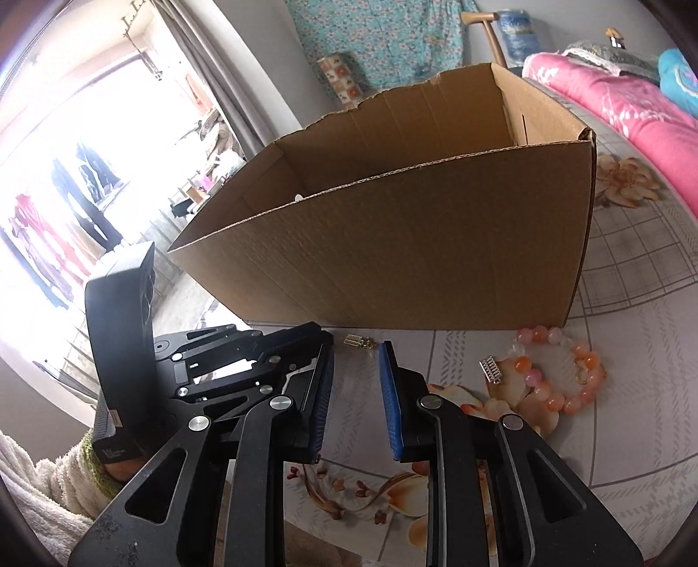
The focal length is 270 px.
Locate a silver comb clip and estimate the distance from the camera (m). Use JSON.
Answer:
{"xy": [491, 370], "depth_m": 0.126}

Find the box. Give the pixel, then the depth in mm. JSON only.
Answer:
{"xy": [415, 244], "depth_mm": 103}

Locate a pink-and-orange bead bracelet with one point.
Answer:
[543,391]

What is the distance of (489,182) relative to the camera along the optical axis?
0.070 meters

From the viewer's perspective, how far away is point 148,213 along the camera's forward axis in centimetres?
178.8

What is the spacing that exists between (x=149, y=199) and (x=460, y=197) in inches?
103.99

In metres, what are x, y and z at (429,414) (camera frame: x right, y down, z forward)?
(0.022, 0.038, 0.071)

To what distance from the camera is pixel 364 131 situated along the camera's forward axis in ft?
0.871

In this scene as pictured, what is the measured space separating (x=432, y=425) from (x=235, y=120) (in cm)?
194.7

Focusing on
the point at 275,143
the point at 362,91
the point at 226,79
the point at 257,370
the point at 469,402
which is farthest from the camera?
the point at 362,91

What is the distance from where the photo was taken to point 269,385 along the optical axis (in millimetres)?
135

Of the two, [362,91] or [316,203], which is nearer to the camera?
[316,203]

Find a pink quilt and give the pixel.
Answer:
[633,113]

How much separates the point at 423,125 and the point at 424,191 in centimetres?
21.5

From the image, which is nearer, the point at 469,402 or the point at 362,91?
the point at 469,402

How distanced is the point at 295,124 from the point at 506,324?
1.825 metres

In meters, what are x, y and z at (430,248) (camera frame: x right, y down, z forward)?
(0.030, -0.015, 0.102)

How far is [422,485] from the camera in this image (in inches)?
4.11

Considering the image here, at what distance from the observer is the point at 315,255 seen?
0.131 m

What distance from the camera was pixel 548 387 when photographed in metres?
0.102

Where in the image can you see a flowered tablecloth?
(633,436)

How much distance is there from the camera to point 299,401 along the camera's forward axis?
0.080 metres
